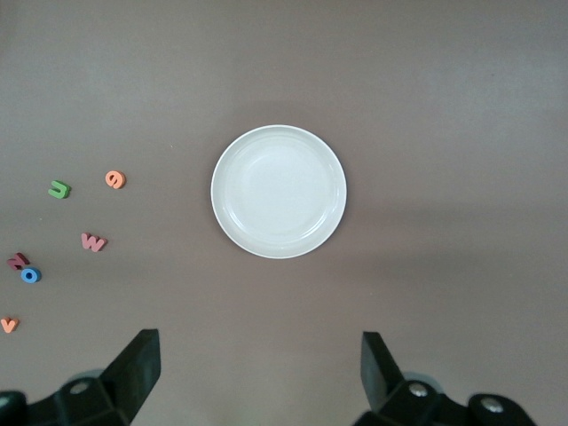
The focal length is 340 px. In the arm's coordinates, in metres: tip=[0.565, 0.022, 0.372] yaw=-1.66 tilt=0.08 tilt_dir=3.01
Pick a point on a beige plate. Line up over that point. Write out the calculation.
Beige plate: at (280, 191)
Where the gripper would land: (277, 206)
Offset right in the image ≈ 0.004 m
Offset up in the image ≈ 0.023 m
Image right, in the arm's axes = (cos(yaw), sin(yaw)) = (cos(-1.66), sin(-1.66)) = (-0.089, -0.996)
Image up, in the arm's axes = (-sin(yaw), cos(yaw)) = (0.996, -0.089)
Move = offset right × image right + offset up × image up = 0.004 × (-0.089, -0.996) + 0.023 × (0.996, -0.089) = (0.023, -0.006) m
Target = tip + move = (0.565, 0.022) + (0.023, -0.006) = (0.588, 0.016) m
Length of the move = √(0.023² + (-0.006)²) = 0.024 m
Lined up already (within 0.02 m)? 0.024 ≥ 0.02, so no
